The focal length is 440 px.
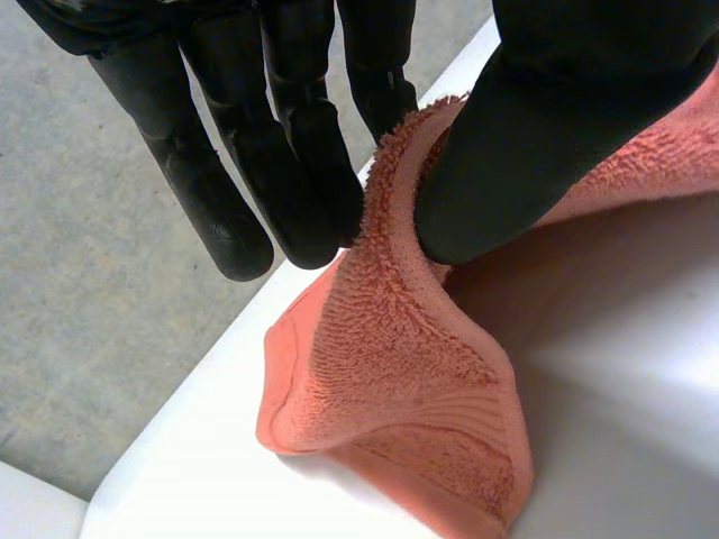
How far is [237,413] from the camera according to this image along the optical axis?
0.443 meters

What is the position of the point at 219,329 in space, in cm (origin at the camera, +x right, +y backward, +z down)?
(-22.2, -69.3, 8.9)

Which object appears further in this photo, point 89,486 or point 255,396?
point 89,486

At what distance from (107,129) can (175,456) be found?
444 mm

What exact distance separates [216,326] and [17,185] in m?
0.321

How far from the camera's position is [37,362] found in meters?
0.603

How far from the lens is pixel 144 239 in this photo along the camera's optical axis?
2.094 ft

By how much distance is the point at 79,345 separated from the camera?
2.036 ft

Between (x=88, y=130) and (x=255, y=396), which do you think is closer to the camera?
(x=255, y=396)

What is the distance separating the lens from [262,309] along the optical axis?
24.69 inches

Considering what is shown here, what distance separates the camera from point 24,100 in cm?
56.5

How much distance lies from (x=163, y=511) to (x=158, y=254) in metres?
0.364

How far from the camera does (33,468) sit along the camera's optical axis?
0.614 m

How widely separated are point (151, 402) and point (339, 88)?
0.581 meters

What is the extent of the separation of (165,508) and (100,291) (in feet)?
1.125

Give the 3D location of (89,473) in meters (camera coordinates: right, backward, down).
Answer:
(-0.399, -0.643, 0.295)

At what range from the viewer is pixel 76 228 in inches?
23.76

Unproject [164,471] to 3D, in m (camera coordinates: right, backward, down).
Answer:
(-0.216, -0.482, 0.218)

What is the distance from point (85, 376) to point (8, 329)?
11.5 centimetres

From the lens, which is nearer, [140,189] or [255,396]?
[255,396]

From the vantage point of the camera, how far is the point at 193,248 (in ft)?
2.186
